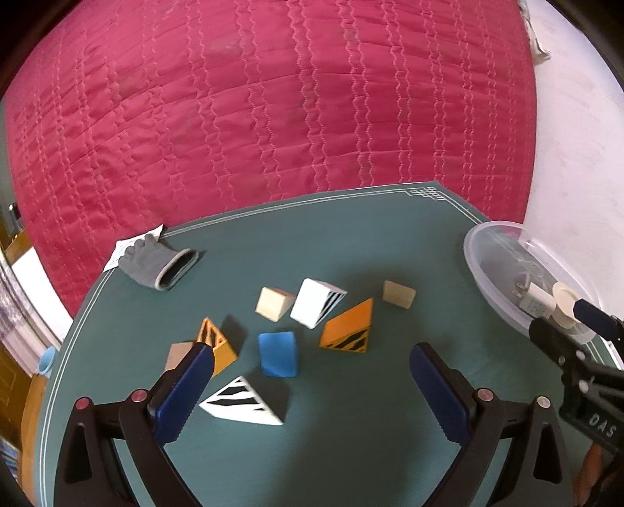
If a second camera were placed far out along the first camera's view direction, facing back at it, which object would it see as more distant, the white zebra wedge located at 240,402 or the grey glove?
a: the white zebra wedge
b: the grey glove

a

Would choosing the white zebra wedge located at 240,402 be an error if the request was for whichever of the white zebra wedge located at 240,402 and the orange striped wedge located at 347,330 is further left in the image?
a: yes
b: no

b

Of right or left, which half of the picture contains the grey glove?
a: right
b: left

b

Which side of the photo, top or bottom, should a crop start from so that the blue block located at 278,353 disappears before the grey glove?
a: bottom
b: top

a

In a depth map where nearer surfaces are rendered brighter, which of the white zebra wedge located at 240,402 or the white striped block located at 318,302 would appear brighter?
a: the white striped block
b: the white zebra wedge

b

If something struck the grey glove on its right as seen in the photo, would the grey glove move toward the middle or the edge of the frame?
a: the middle
b: the edge

b

